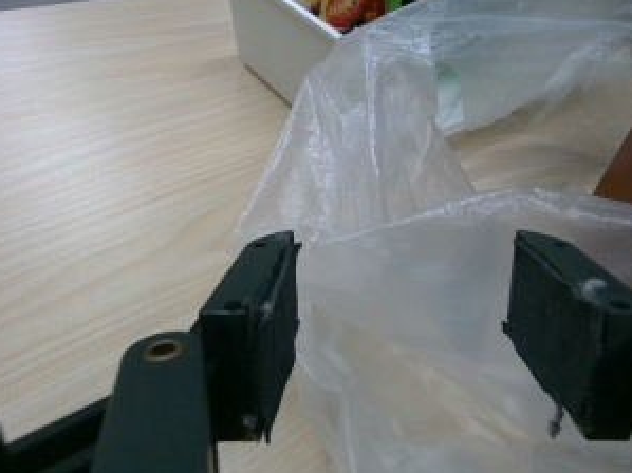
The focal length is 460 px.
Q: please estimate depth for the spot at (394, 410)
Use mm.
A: About 181 millimeters.
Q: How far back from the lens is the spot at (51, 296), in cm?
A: Around 22.2 centimeters.
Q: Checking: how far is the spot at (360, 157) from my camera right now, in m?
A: Depth: 0.154 meters.
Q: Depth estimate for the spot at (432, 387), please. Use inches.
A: It's about 7.4 inches away.
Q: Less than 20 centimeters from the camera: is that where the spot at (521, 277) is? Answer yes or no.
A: Yes.
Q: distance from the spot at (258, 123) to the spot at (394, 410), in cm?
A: About 22.1 centimeters, straight-line.
